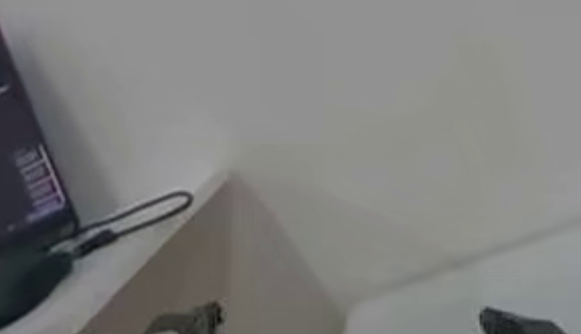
<question>is the spot at column 256, row 211 further away than 200 cm from cam
True or false?</question>
<answer>False</answer>
<question>Roughly how far is the spot at column 256, row 211 from the spot at column 480, row 181 in the actual scene?</question>
<answer>24.5 cm</answer>
<question>Please estimate how far the spot at column 492, row 169 lies from the spot at column 189, row 167.</question>
<answer>32.7 cm</answer>
<question>Distance from camera to the spot at column 492, row 169: does it exceed 40 cm? True or false?</question>
<answer>True</answer>
<question>camera to the spot at column 539, row 134 distance pls</question>
<answer>64.6 cm</answer>
